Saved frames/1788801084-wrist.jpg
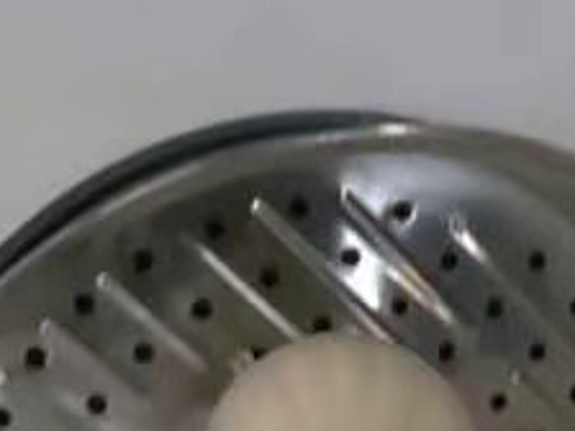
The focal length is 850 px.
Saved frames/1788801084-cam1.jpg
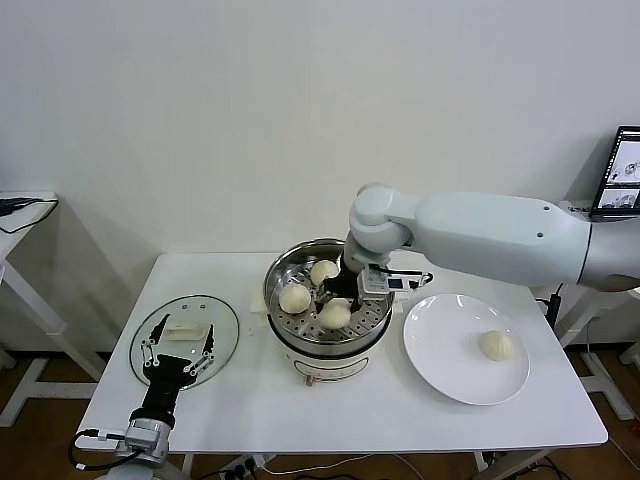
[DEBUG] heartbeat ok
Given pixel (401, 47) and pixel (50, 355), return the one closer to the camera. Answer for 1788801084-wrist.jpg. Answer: Pixel (50, 355)
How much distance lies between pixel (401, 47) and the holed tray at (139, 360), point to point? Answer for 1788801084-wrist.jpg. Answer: ~228 mm
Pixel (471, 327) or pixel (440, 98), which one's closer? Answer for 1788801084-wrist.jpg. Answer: Pixel (471, 327)
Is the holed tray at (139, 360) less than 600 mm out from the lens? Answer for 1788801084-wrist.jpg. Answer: Yes
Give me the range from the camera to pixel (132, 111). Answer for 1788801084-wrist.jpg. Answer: ~409 mm
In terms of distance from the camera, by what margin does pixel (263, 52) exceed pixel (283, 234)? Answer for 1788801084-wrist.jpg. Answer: ~140 mm
